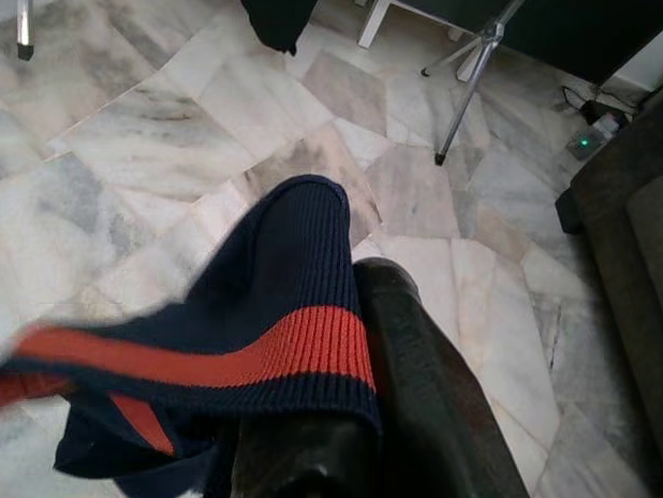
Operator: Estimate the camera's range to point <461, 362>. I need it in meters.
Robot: 0.065 m
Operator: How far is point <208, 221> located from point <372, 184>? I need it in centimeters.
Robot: 46.0 cm
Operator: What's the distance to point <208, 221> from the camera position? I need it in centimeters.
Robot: 95.5 cm
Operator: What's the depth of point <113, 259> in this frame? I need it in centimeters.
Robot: 84.9 cm
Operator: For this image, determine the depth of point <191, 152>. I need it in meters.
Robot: 1.020 m
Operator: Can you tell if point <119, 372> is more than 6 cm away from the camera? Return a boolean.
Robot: true
